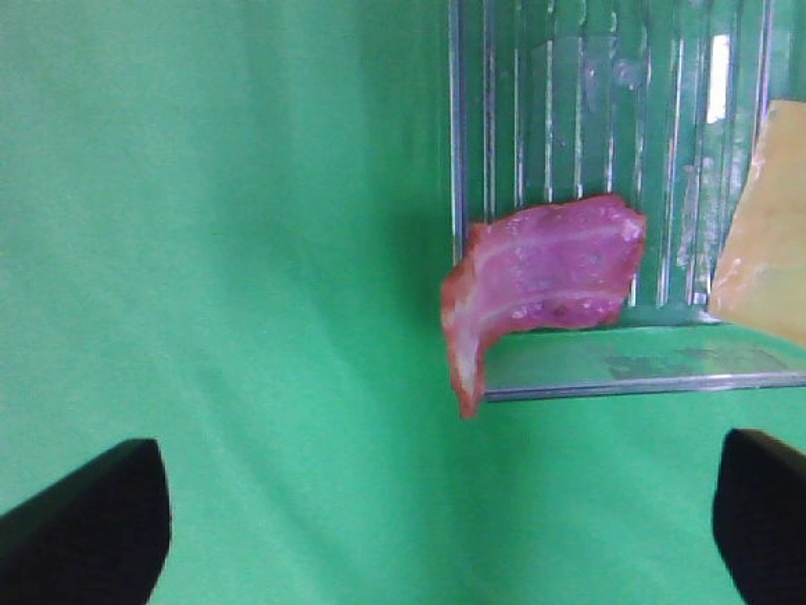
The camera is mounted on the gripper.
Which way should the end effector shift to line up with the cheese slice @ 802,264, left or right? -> right
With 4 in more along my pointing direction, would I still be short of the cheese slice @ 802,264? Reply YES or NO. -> YES
